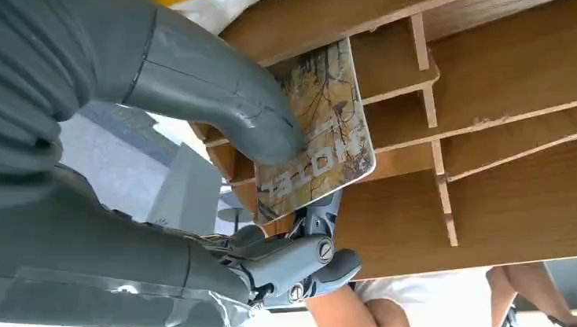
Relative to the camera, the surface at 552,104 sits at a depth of 14.1 cm.
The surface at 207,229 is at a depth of 129.3 cm.
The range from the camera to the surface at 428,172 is 23.1 cm.
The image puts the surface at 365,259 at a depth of 21.9 cm.
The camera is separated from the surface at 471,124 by 15.0 cm.
